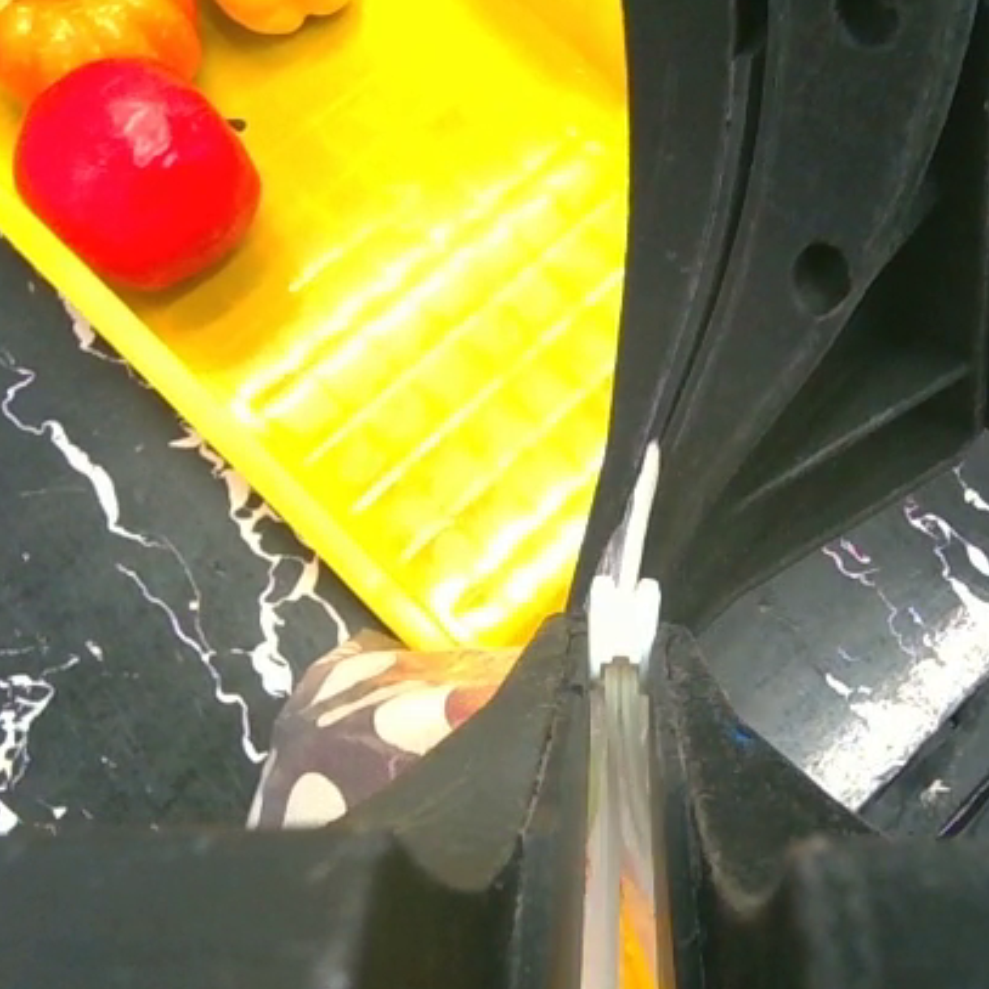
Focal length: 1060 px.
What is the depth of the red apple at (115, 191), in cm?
36.2
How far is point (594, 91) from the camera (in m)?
0.46
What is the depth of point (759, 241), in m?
0.14
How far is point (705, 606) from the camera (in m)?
0.17
